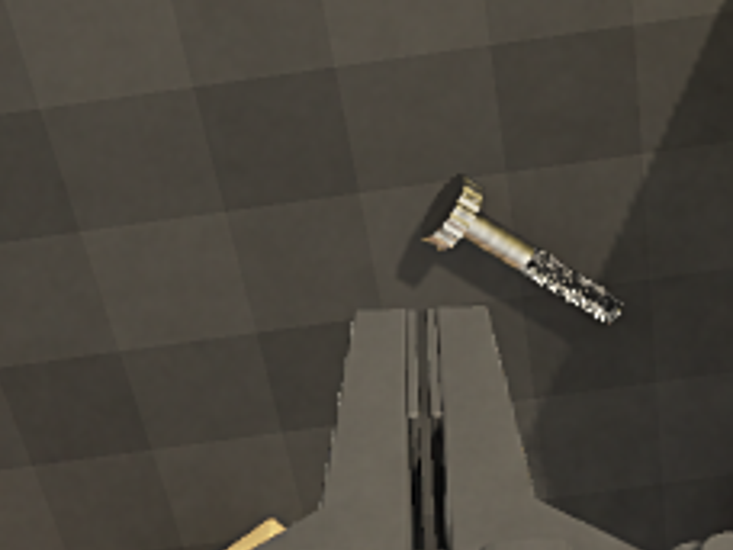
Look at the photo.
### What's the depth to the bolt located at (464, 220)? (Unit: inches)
7.4in

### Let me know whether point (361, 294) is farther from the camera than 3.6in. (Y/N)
Y

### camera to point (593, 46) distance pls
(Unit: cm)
18.4cm

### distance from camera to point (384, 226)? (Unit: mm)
201mm

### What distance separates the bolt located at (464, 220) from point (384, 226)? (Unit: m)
0.018m

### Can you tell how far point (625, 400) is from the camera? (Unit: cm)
21.9cm

